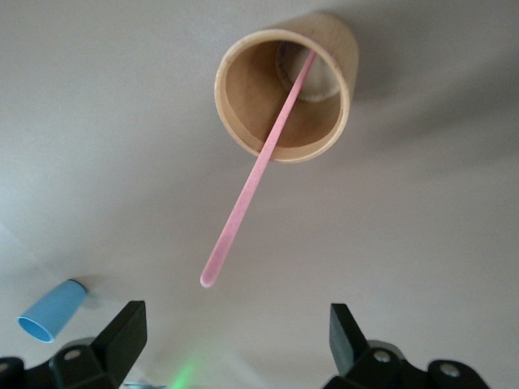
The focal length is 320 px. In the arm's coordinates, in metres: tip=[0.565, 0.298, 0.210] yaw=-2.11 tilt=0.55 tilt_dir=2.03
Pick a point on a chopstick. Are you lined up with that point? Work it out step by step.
Chopstick: at (255, 170)
Going straight down, the gripper lands at: (311, 148)
Error right in the picture ≈ -0.013 m
Error up in the picture ≈ 0.046 m, ignoring height (the point only appears below the landing spot because of the viewpoint)
Picture right, in the arm's axes = (cos(yaw), sin(yaw)) = (cos(-2.11), sin(-2.11)) = (-0.513, -0.858)
Picture up, in the arm's axes = (-sin(yaw), cos(yaw)) = (0.858, -0.513)
Move = error right × picture right + error up × picture up = -0.013 × (-0.513, -0.858) + 0.046 × (0.858, -0.513) = (0.046, -0.012) m
Target = tip + move = (0.565, 0.298) + (0.046, -0.012) = (0.611, 0.286) m
Distance to move = √(0.046² + (-0.012)²) = 0.048 m
Lined up (within 0.02 m)? 0.048 ≥ 0.02, so no
